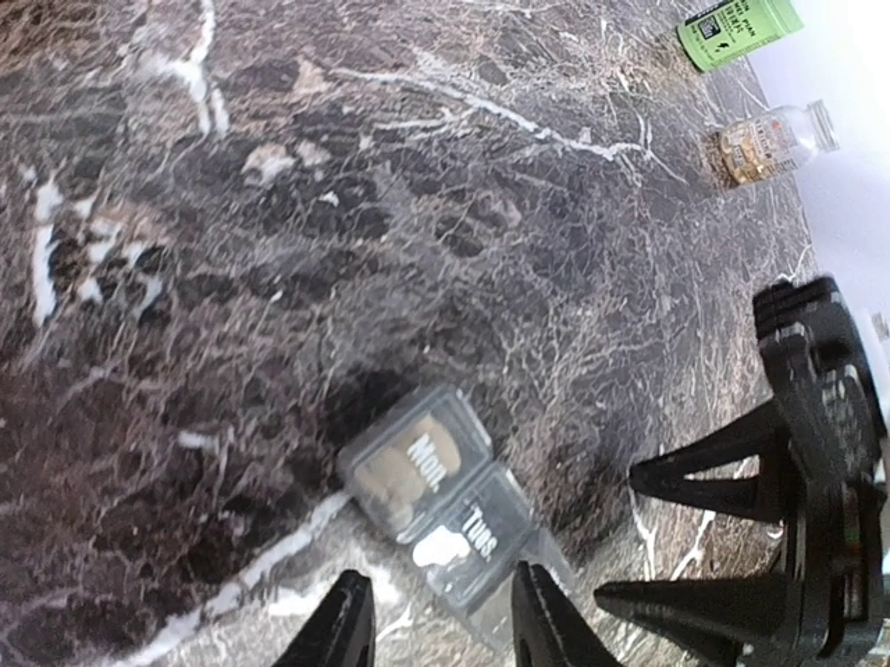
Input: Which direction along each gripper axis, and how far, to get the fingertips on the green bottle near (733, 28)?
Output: Right by 234 millimetres, up by 199 millimetres, forward by 286 millimetres.
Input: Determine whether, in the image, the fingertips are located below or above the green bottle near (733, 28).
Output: Below.
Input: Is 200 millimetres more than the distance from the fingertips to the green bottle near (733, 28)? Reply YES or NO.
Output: NO.
